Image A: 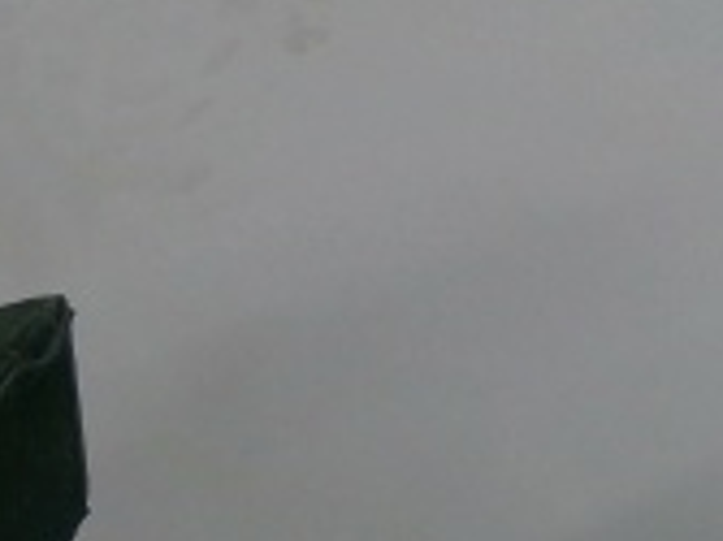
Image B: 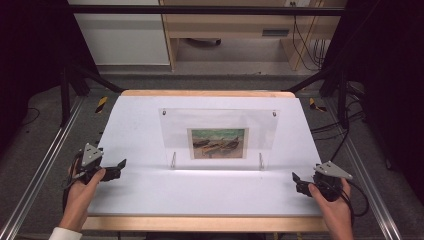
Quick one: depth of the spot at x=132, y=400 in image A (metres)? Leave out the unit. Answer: 0.184
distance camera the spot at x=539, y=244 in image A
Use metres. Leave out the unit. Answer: 0.192
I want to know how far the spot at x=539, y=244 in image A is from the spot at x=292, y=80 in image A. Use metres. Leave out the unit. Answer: 0.085
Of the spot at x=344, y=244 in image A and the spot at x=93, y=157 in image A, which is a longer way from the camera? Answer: spot at x=93, y=157 in image A
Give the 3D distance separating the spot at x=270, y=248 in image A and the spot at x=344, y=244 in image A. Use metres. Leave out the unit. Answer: 0.016
